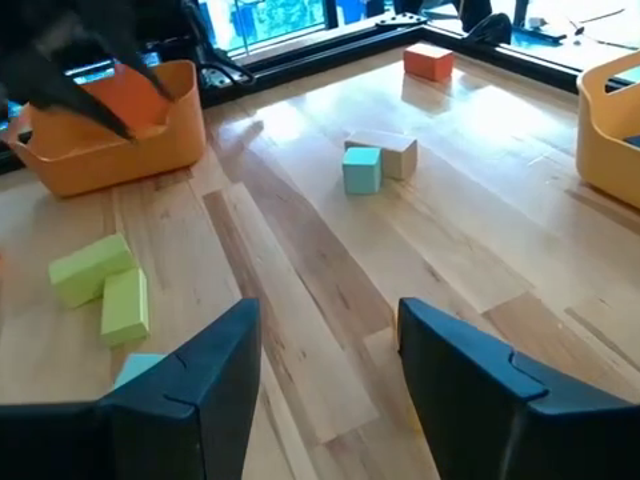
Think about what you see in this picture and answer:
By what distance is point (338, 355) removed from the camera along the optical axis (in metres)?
0.267

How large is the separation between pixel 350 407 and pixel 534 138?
0.325 metres

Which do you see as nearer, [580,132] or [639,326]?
[639,326]

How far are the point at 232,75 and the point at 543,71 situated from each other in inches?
15.71

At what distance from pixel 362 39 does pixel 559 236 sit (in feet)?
1.600

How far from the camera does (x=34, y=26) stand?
24.9 cm

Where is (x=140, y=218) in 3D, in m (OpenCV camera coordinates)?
(-0.175, -0.021, 0.412)

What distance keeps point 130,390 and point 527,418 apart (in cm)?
5.5

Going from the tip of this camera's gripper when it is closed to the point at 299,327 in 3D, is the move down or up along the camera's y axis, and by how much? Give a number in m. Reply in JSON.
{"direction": "down", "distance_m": 0.039}

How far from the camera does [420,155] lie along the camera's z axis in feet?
1.406

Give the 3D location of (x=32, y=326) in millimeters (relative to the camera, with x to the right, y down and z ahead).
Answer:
(-221, 66, 317)

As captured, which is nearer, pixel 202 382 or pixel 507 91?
pixel 202 382

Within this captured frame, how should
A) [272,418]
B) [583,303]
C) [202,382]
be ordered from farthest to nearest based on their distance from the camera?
[583,303] → [272,418] → [202,382]

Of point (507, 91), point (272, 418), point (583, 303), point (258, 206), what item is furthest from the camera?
point (507, 91)

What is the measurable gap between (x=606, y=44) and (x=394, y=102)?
2758mm

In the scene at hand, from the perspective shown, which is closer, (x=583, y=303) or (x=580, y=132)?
(x=583, y=303)

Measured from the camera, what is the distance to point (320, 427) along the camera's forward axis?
233 mm

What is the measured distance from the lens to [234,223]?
15.13 inches

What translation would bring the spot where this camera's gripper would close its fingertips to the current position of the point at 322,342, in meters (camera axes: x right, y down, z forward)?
(-0.003, 0.046, 0.166)

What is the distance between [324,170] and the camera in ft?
1.421

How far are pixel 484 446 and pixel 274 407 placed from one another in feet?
0.638

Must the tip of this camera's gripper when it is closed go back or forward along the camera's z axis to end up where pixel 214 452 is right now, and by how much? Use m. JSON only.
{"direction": "back", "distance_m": 0.044}

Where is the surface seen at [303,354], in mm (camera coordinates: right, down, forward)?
(-11, 71, 271)

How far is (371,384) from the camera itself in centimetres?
24.9

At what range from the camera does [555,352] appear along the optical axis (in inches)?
9.89

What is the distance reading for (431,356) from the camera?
8.6 cm

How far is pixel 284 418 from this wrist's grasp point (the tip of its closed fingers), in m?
0.154
